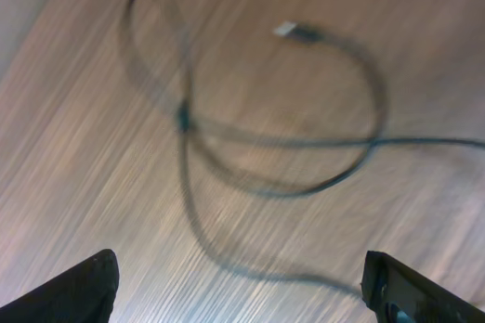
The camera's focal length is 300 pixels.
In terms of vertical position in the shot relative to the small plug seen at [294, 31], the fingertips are further down.
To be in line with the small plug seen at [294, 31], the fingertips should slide 4.0 centimetres to the right.
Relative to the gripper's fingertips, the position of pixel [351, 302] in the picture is lower.
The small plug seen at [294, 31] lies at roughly 25.0 centimetres from the camera.
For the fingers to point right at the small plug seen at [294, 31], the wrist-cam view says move up.
